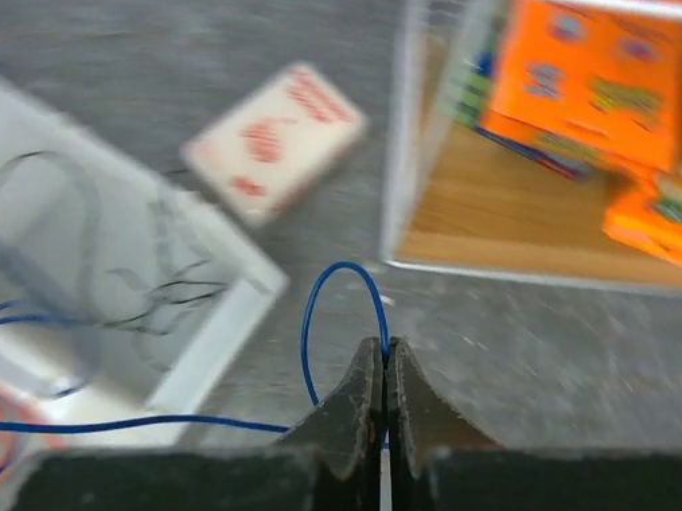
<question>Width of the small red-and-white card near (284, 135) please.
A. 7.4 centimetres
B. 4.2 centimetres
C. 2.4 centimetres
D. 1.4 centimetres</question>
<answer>A</answer>
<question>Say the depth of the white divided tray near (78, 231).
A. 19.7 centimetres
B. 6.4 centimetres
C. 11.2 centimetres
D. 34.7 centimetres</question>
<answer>D</answer>
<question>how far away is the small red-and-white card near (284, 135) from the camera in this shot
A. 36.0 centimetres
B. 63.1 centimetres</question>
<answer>A</answer>
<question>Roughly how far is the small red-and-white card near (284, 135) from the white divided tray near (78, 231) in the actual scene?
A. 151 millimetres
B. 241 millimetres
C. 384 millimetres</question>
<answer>A</answer>
